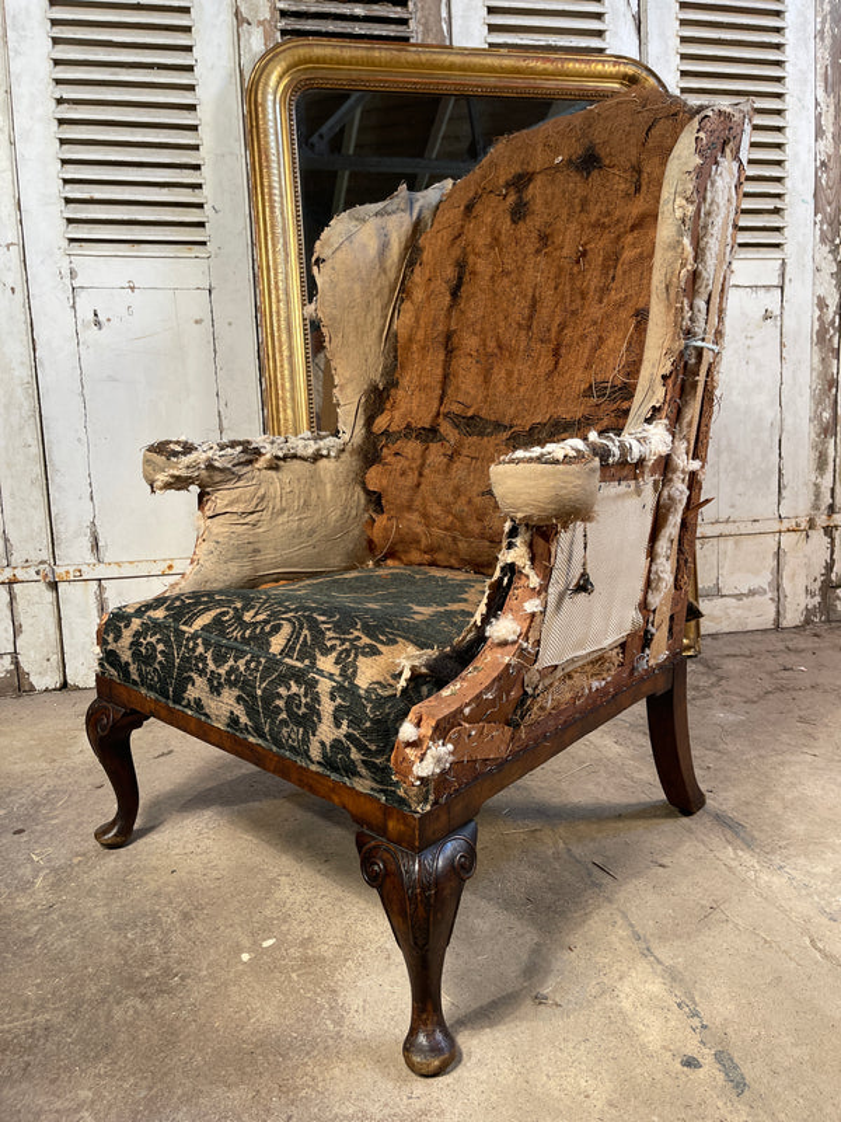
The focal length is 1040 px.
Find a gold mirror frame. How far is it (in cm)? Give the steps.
Location: (285, 169)
Endpoints: (260, 303), (473, 51)
Size in pixels = sqrt((473 - 260)^2 + (303 - 51)^2) = 330 px
Physical size ≈ 71.5 cm
Distance = focal length * physical size / size in pixels = 1040 * 71.5 / 330 = 225.3 cm
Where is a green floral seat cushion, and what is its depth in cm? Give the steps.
Location: (296, 662)
Endpoints: (100, 662), (461, 629)
Size in pixels = sqrt((461 - 100)^2 + (662 - 629)^2) = 363 px
Physical size ≈ 45.5 cm
Distance = focal length * physical size / size in pixels = 1040 * 45.5 / 363 = 130.4 cm
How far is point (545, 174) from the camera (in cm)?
158.6
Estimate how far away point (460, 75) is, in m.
2.256
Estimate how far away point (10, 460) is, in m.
2.270
